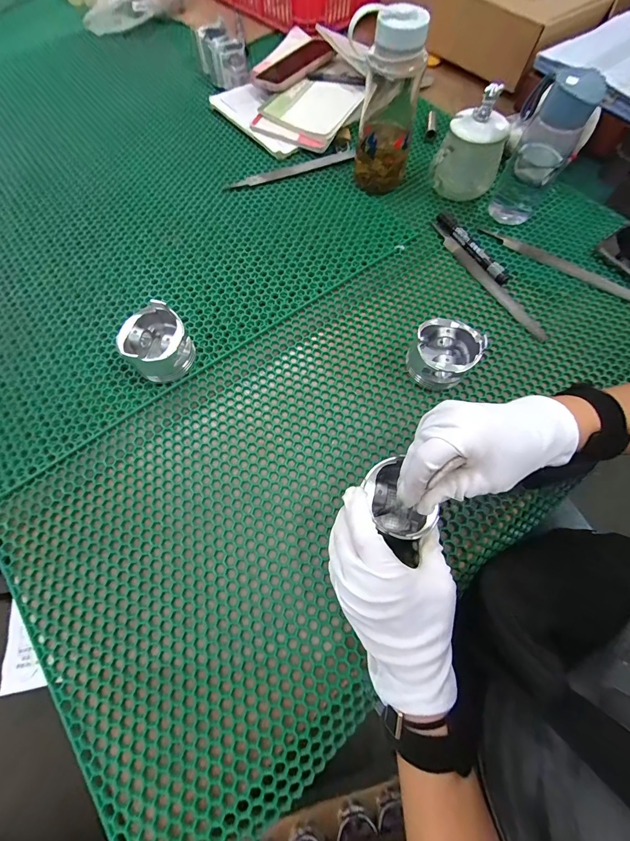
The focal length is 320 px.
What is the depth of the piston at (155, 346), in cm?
37.2
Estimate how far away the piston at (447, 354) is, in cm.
37.9
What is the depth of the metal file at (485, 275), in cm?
44.9
